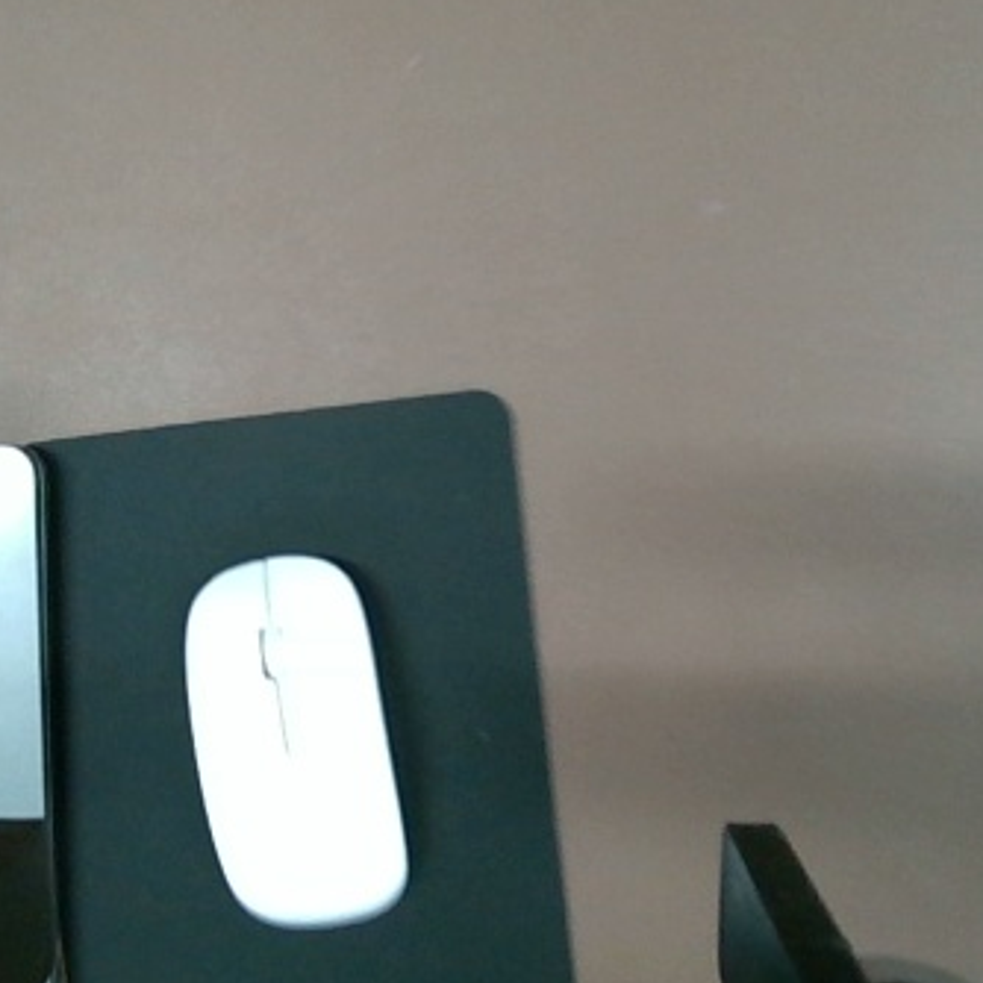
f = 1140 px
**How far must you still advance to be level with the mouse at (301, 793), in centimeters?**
It's 17.8 cm.

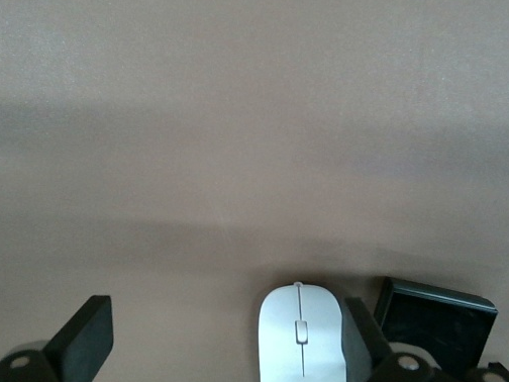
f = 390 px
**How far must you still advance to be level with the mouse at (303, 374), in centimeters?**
It's 8.1 cm.

